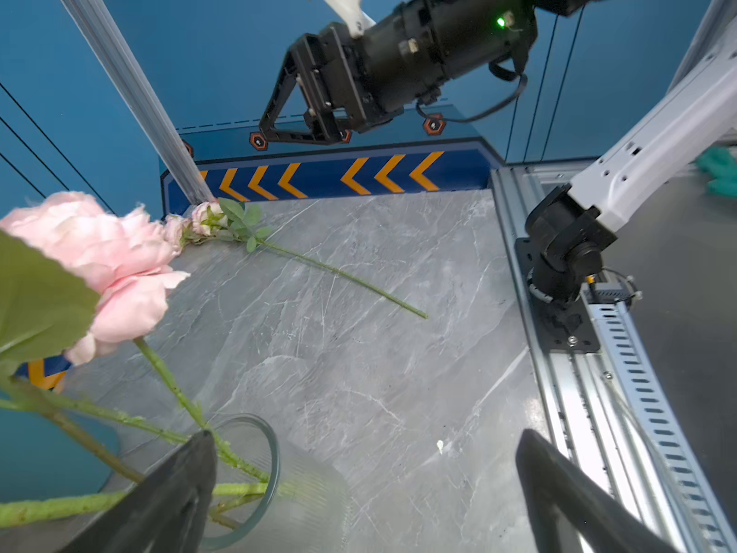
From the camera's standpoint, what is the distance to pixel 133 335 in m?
0.135

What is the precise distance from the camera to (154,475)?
7.4 centimetres

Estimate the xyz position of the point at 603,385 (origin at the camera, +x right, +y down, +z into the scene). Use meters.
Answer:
(0.286, 0.124, 0.382)

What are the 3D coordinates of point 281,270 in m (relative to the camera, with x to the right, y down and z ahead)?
(-0.164, -0.010, 0.578)

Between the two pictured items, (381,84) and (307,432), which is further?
(307,432)

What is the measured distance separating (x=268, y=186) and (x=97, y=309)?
2.340ft

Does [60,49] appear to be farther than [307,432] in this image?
Yes

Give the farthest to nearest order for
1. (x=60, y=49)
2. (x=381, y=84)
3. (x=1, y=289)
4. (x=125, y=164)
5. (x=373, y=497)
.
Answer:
(x=125, y=164), (x=60, y=49), (x=373, y=497), (x=381, y=84), (x=1, y=289)

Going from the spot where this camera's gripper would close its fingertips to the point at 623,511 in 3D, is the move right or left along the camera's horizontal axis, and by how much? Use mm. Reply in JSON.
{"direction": "right", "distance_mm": 54}

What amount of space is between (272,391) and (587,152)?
0.727 m

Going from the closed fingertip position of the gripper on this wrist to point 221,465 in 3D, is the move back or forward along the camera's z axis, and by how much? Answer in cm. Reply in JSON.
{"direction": "forward", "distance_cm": 13.1}

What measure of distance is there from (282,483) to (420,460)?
0.214 metres

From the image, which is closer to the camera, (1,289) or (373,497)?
(1,289)

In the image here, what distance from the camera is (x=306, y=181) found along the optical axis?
0.764 m

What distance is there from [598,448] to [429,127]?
1.844 feet

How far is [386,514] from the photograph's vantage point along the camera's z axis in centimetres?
33.3

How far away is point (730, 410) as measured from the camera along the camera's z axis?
0.350 meters

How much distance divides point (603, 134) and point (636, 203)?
1.207 ft

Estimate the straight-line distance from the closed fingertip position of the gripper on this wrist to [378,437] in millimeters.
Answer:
315

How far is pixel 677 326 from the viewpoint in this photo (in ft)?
1.360

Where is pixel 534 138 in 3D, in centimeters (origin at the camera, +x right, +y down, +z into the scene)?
(33.6, -26.2, 62.7)

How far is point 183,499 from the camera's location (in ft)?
0.254

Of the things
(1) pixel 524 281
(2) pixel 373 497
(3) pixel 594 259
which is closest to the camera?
(2) pixel 373 497

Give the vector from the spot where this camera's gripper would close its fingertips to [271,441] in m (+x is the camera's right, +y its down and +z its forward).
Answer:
(-0.060, 0.049, 0.104)

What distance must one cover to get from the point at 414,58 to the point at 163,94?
2.230 ft

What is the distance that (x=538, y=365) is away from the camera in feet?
1.336

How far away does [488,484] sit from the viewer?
0.337 metres
